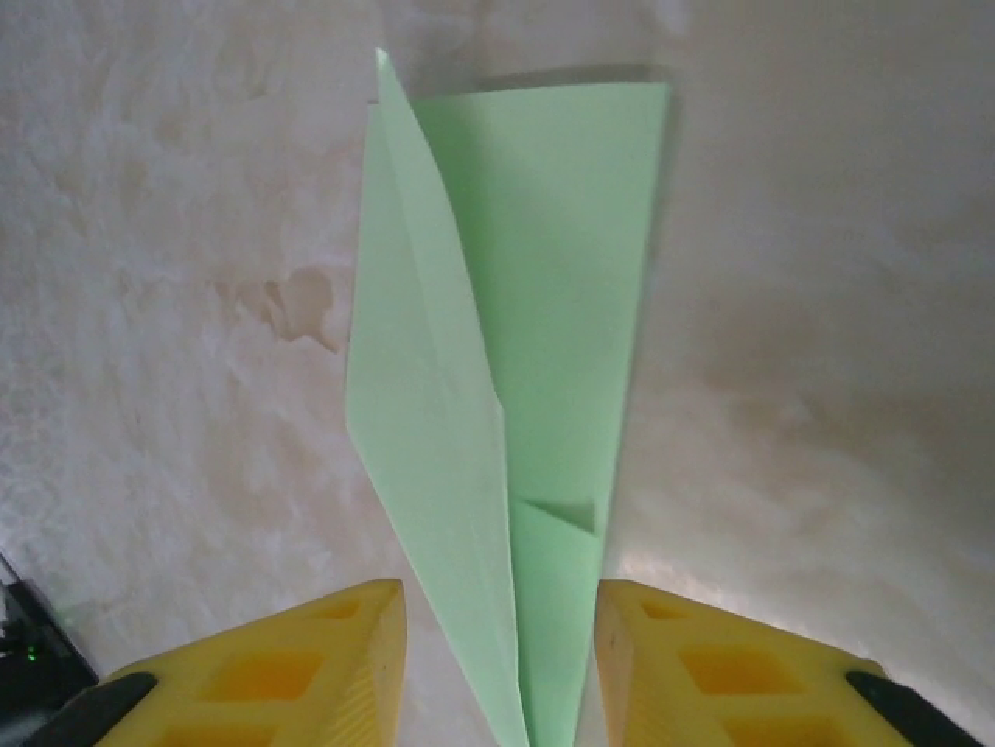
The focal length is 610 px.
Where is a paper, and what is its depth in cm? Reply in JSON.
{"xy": [509, 198], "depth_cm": 15.3}
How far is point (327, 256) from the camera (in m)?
0.20
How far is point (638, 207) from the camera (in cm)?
13.2
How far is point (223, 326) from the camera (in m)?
0.25
